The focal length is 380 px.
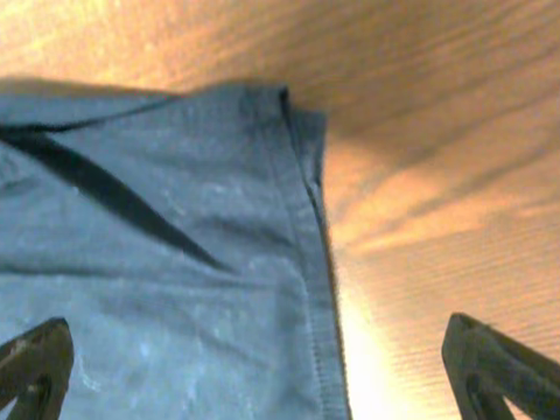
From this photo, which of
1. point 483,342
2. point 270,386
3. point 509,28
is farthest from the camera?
point 270,386

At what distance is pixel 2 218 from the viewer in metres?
0.215

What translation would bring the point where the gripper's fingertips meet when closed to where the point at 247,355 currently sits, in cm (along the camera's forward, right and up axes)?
(10.8, -1.1, -4.4)

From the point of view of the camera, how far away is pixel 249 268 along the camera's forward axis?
19.9cm

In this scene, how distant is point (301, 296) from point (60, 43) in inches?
7.74

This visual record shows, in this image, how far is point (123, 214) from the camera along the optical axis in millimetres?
204

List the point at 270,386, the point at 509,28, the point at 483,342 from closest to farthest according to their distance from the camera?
the point at 483,342 < the point at 509,28 < the point at 270,386

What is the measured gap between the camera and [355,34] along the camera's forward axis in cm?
18.7

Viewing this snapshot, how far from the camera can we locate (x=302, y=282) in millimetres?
196

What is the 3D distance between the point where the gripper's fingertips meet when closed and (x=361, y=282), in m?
0.109

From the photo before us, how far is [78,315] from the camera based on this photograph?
0.216 meters

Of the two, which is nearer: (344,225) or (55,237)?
(344,225)

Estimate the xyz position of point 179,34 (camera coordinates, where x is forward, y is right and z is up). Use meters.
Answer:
(0.198, -0.054, 0.094)

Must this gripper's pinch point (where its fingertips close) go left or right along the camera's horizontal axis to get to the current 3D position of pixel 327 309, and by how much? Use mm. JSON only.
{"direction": "right", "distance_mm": 30}

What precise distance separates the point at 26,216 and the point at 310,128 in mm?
172

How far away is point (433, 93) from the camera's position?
18.4 centimetres

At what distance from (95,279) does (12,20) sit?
16.0 centimetres

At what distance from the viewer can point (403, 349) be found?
0.192 m

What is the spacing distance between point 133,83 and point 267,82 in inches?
2.96

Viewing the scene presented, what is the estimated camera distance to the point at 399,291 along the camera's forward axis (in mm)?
191

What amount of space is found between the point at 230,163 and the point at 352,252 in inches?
3.04

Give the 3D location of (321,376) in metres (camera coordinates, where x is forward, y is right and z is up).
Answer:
(0.197, 0.021, -0.086)

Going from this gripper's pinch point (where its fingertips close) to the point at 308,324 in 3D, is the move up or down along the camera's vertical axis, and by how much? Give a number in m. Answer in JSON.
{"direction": "down", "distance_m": 0.025}

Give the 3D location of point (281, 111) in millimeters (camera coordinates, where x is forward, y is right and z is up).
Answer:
(190, 1, 49)

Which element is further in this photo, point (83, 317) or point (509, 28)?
point (83, 317)

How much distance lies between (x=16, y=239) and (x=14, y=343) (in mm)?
172

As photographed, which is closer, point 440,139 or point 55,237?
point 440,139
